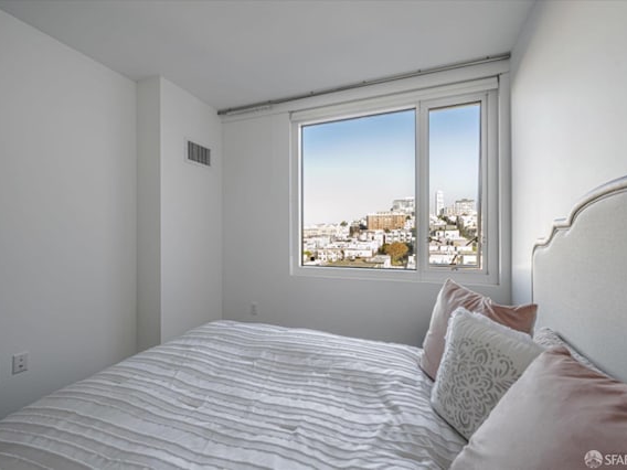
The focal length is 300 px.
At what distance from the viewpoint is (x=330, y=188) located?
3.05 meters

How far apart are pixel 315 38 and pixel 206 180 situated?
1712 mm

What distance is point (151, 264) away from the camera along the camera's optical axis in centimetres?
255

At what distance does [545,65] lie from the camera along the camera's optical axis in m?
1.60

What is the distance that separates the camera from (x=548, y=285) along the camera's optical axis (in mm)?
1381

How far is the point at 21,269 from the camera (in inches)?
71.7

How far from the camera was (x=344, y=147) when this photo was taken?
9.81ft

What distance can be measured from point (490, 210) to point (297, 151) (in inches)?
72.6

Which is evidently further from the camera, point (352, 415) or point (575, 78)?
point (575, 78)

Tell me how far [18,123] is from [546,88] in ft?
10.2

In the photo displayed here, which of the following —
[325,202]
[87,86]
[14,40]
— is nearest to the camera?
[14,40]

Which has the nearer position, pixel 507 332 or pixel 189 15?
pixel 507 332

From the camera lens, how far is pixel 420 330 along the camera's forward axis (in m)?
2.56

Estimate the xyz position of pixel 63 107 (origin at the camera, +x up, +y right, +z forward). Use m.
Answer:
(0.91, -1.79, 2.07)

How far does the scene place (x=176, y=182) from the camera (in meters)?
2.69

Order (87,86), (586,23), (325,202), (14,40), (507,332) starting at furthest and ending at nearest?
(325,202), (87,86), (14,40), (586,23), (507,332)

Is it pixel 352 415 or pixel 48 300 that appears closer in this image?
pixel 352 415

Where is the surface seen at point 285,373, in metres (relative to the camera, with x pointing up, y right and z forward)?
(-0.62, -0.13, 1.33)

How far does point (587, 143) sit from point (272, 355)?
1634 millimetres

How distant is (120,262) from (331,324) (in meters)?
1.95

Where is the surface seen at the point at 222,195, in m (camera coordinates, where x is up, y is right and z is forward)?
(0.44, -1.02, 3.28)

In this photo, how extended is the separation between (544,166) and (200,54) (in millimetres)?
2419

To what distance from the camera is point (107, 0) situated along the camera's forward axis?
1701 millimetres
